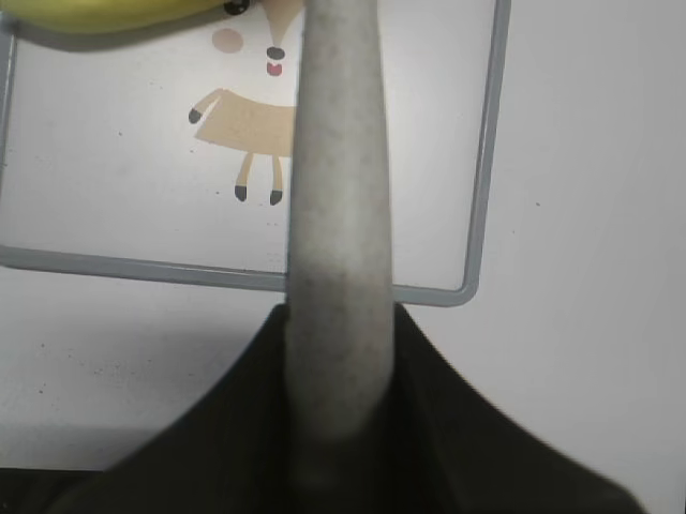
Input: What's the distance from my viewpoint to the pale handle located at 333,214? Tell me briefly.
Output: Maybe 92 millimetres.
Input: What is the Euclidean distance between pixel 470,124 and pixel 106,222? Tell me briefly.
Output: Around 173 millimetres, point to point.
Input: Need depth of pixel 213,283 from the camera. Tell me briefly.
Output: Looks like 239 millimetres.
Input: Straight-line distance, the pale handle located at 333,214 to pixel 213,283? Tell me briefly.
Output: Roughly 160 millimetres in a straight line.
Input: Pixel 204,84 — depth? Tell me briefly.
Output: 235 millimetres from the camera.
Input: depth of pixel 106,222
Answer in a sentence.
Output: It's about 231 millimetres away.
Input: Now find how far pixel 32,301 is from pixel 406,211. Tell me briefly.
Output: roughly 173 millimetres
